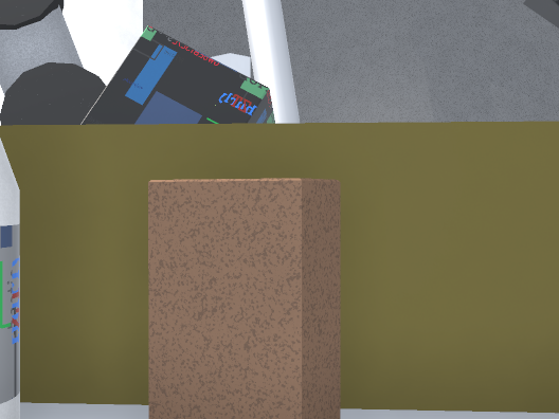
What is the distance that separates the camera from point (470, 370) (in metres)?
0.284

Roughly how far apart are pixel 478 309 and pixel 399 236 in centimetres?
4.4

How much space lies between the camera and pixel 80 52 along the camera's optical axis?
1.171m

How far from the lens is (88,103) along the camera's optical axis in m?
0.584

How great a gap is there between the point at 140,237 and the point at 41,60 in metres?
0.361

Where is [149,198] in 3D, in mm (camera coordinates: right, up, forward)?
(-48, 4, 251)

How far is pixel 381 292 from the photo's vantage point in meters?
0.285

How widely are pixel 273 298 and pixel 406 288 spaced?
0.079 m

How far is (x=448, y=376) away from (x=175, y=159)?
146 millimetres

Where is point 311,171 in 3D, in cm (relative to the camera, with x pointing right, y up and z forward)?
(1.4, 1.6, 28.6)

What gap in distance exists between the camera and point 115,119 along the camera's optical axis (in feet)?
1.090

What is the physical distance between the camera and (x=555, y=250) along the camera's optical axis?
282 mm

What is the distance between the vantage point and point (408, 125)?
283mm

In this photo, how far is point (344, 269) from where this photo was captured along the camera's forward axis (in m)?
0.286

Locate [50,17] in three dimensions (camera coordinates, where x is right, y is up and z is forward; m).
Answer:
(-0.203, 0.170, 0.597)

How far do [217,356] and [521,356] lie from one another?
130mm

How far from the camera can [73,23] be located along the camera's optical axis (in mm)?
1160
